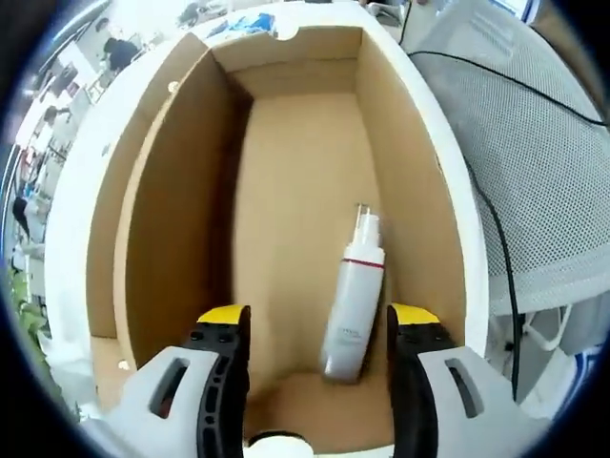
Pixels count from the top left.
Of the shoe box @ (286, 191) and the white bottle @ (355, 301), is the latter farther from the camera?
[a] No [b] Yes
[a] No
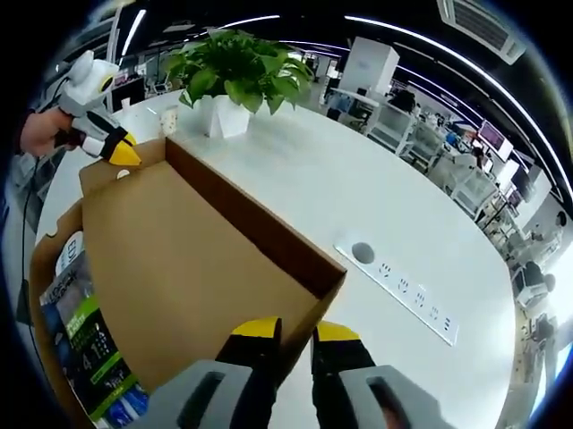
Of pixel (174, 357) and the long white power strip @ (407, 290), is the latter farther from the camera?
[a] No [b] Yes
[b] Yes
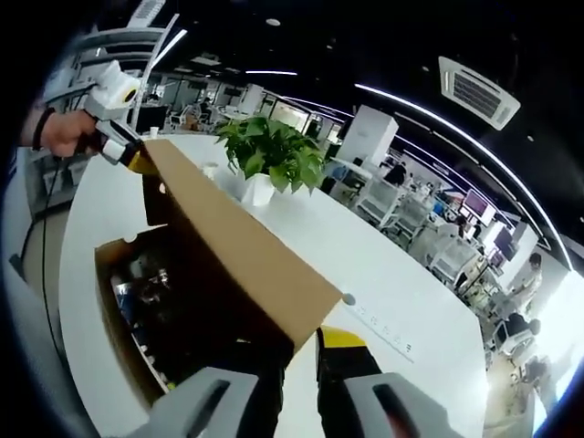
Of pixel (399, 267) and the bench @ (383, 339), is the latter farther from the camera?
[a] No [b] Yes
[a] No
